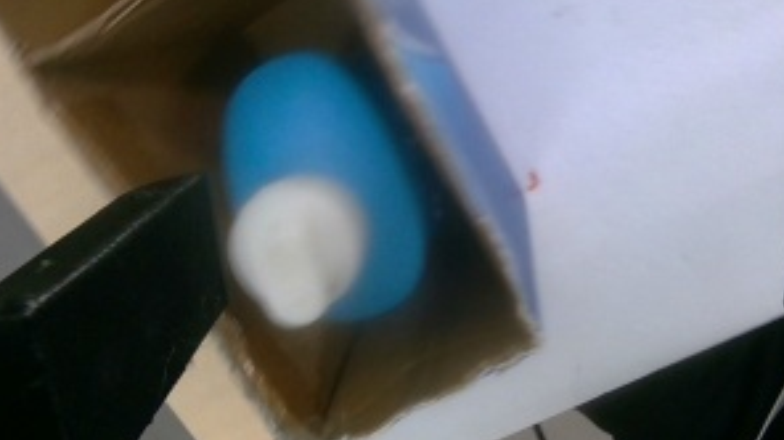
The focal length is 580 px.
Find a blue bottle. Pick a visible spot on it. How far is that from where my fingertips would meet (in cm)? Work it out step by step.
Where the fingertips would meet: at (497, 211), depth ≈ 11.4 cm
Blue bottle: at (329, 231), depth ≈ 13.8 cm
Ahead = object depth - fingertip depth = 13.8 - 11.4 = 2.4 cm
Right of the fingertips ≈ -3.8 cm
Down from the fingertips ≈ 0.7 cm
Total distance = sqrt(ahead^2 + right^2 + down^2) = sqrt(2.4^2 + (-3.8)^2 + 0.7^2) = 4.5 cm
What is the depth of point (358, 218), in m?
0.149
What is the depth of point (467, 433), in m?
0.378
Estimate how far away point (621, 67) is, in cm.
31.3
